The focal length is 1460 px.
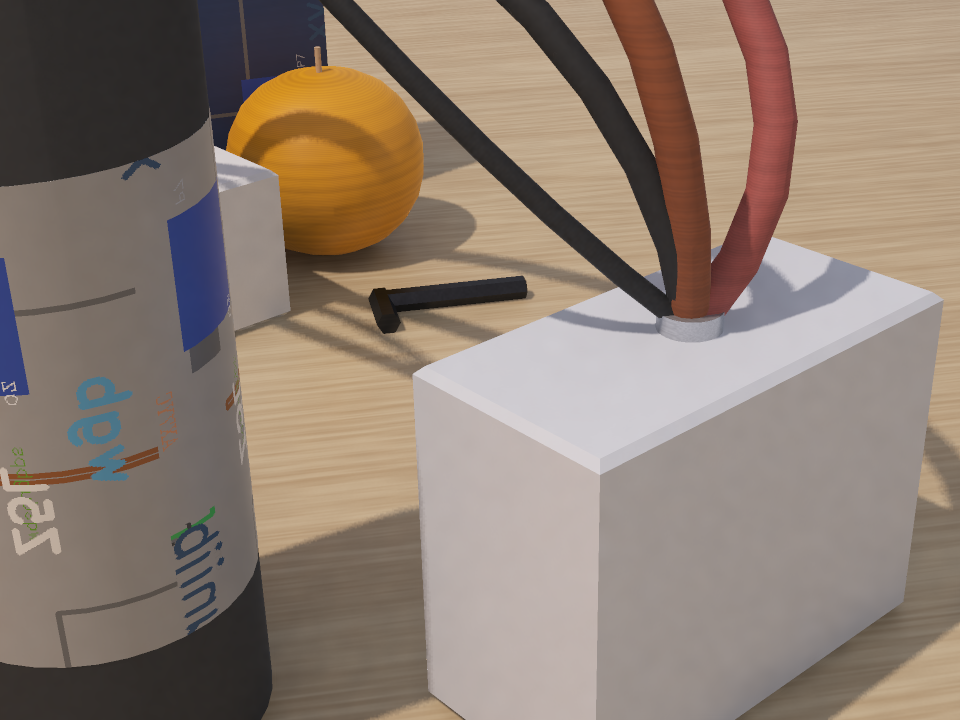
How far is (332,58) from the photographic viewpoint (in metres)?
0.897

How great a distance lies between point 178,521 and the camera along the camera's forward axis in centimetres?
31.2

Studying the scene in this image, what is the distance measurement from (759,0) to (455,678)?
0.175 m

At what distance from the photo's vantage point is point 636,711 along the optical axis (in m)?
0.321

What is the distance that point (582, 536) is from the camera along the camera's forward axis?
0.294m

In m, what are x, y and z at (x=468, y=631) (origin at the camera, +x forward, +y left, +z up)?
(0.340, 0.003, -0.063)

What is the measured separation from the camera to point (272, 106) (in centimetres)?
58.0

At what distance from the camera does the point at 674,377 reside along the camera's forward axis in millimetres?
314

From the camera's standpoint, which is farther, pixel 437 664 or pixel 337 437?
pixel 337 437

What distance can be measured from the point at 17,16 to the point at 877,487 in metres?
0.228

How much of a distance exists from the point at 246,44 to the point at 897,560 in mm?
371

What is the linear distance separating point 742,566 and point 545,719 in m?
0.056

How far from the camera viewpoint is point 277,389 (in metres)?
0.512

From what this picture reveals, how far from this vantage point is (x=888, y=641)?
1.247ft

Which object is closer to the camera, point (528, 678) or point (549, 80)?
point (528, 678)

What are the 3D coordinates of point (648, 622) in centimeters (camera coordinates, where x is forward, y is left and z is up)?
(31.2, -3.6, -5.6)

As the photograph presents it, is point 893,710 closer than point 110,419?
No

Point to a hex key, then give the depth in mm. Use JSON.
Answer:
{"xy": [441, 297], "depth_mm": 566}
